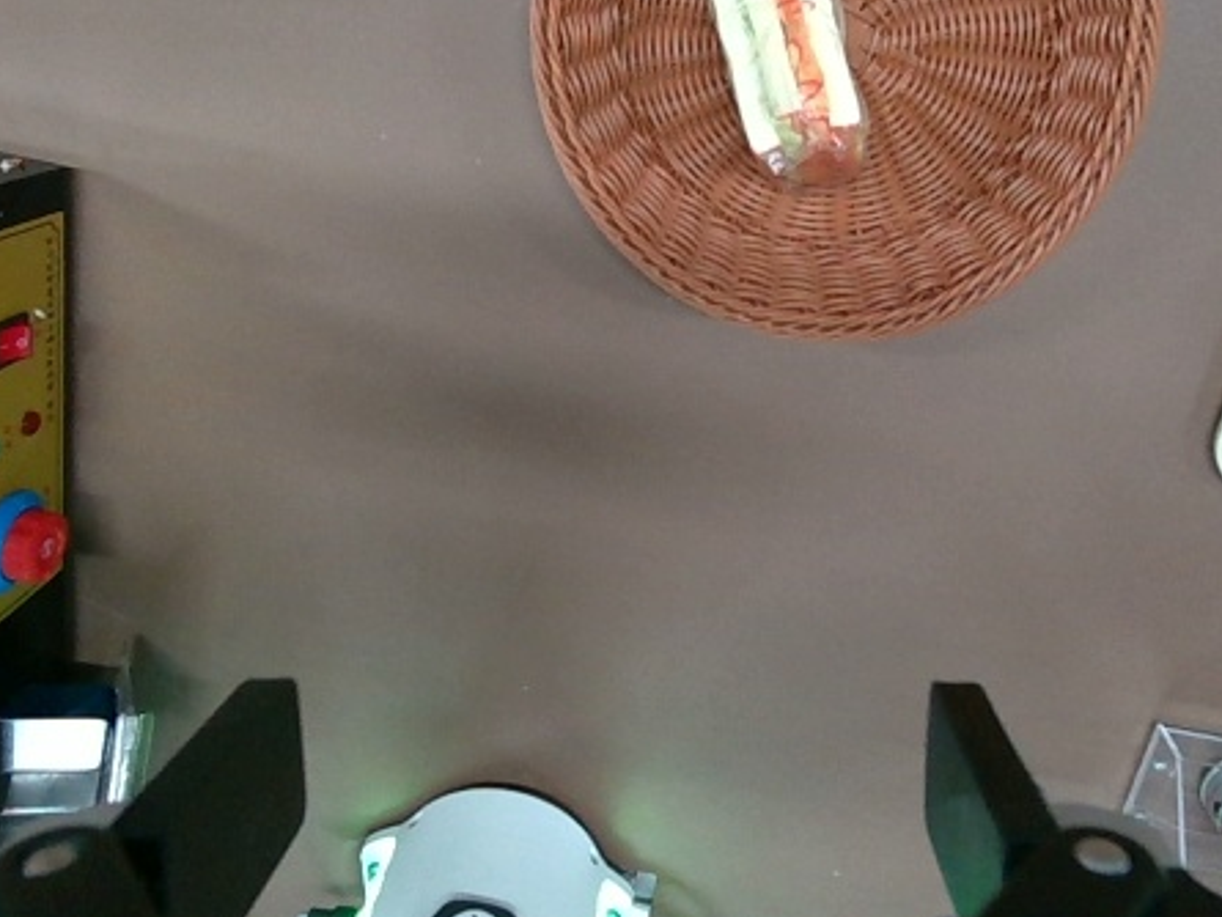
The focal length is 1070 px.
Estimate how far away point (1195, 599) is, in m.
0.65
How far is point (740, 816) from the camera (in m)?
0.72
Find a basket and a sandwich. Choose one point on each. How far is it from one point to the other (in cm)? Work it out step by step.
Basket: pixel (1025, 97), depth ≈ 54.0 cm
Sandwich: pixel (778, 12), depth ≈ 46.1 cm
Difference in the image plane ≈ 13.2 cm
Depth difference = 54.0 − 46.1 = 7.9 cm
Total distance = √(difference in the image plane² + depth difference²) = √(13.2² + 7.9²) = 15.4 cm
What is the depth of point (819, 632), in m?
0.67
